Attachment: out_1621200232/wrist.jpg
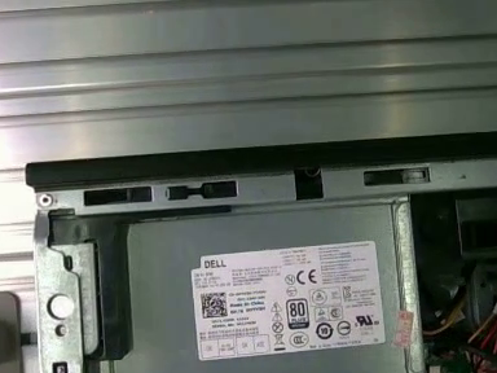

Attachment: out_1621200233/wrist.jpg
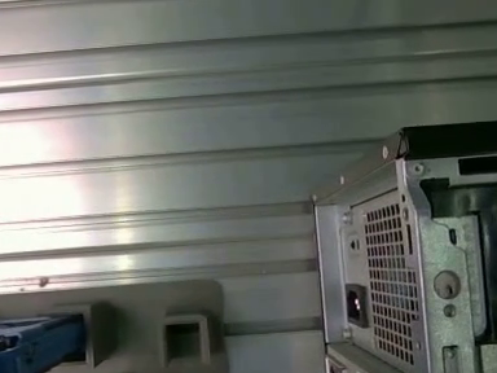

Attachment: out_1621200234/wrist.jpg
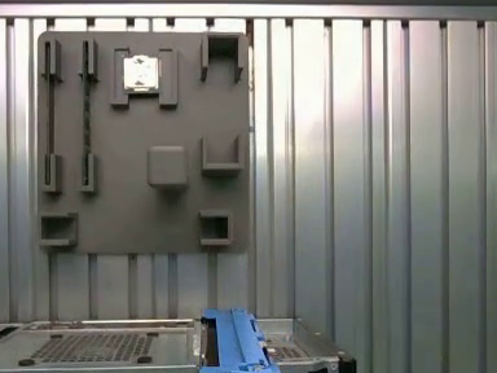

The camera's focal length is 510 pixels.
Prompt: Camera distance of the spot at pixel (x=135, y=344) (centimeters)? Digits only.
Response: 38.9

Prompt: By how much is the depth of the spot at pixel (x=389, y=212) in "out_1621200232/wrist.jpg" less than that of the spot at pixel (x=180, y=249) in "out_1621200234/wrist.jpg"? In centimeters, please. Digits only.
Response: 27.9

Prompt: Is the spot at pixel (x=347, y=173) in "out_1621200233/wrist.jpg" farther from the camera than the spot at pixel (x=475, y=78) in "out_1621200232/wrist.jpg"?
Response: Nope.

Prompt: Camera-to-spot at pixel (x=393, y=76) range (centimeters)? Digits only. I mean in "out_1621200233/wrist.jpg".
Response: 37.3

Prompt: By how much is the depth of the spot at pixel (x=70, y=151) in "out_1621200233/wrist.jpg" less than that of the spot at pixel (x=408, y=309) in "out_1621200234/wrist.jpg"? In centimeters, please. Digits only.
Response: 17.4

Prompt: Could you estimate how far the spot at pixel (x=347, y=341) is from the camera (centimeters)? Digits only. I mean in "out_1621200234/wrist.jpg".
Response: 51.5

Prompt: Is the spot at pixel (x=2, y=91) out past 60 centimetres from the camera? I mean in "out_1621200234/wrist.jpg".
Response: Nope.

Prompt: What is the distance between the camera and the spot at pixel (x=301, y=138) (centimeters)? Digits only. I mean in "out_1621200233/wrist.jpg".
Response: 36.2

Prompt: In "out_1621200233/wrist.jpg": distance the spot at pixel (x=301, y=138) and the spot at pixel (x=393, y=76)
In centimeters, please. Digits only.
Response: 7.8

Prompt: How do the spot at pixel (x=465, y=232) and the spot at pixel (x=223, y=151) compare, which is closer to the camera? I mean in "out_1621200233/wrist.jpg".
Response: spot at pixel (x=465, y=232)

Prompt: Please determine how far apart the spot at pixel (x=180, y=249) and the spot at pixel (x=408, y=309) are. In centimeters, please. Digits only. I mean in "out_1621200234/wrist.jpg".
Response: 23.9

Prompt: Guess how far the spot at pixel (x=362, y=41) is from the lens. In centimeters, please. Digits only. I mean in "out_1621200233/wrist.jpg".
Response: 37.5

